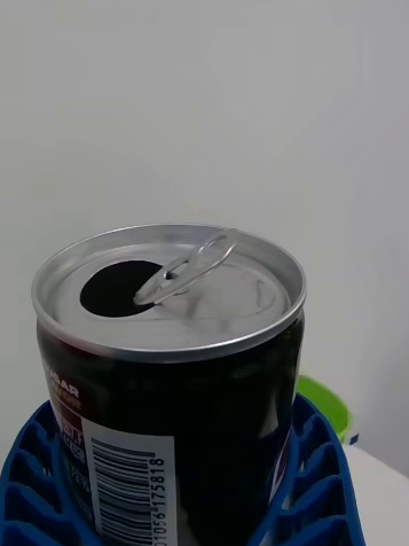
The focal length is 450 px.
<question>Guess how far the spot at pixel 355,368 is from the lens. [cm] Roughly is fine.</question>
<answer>Maybe 77 centimeters.</answer>
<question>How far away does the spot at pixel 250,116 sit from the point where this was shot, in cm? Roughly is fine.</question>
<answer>It's roughly 44 centimeters from the lens.</answer>
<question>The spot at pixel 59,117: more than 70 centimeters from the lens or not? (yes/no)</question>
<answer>No.</answer>
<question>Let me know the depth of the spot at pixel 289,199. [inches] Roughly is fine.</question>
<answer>Somewhere near 20 inches.</answer>
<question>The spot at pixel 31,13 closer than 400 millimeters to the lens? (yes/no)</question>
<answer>Yes.</answer>
